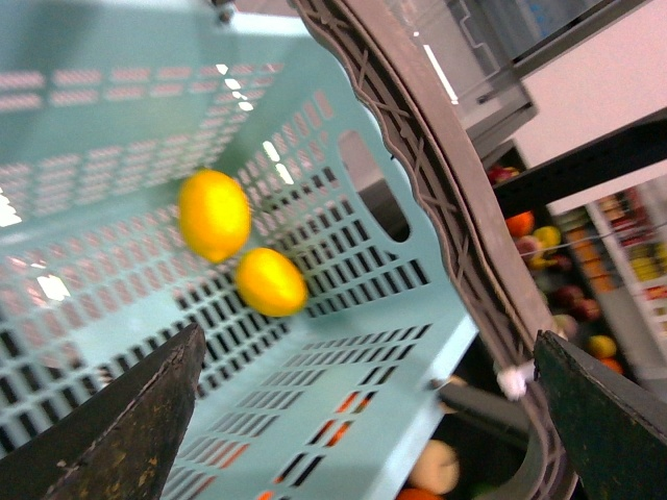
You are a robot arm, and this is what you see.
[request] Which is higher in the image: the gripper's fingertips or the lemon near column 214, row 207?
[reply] In the image, the lemon near column 214, row 207 appears higher than the gripper's fingertips.
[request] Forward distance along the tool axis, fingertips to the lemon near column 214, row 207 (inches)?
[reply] 10.4in more.
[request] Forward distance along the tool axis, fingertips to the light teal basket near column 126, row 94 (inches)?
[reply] 7.7in more.
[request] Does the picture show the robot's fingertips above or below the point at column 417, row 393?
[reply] The robot's fingertips appear above the point at column 417, row 393 in the picture.
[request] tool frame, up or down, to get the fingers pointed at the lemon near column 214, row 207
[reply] In gripper coordinates, pointing straight at the lemon near column 214, row 207 requires the gripper to move down.
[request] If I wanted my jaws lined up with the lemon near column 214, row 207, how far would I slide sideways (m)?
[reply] 0.114m left to line up with the lemon near column 214, row 207.
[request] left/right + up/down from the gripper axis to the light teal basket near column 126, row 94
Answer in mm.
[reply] The in-plane displacement from the gripper axis to the light teal basket near column 126, row 94 amounts to 136mm left and 28mm up.
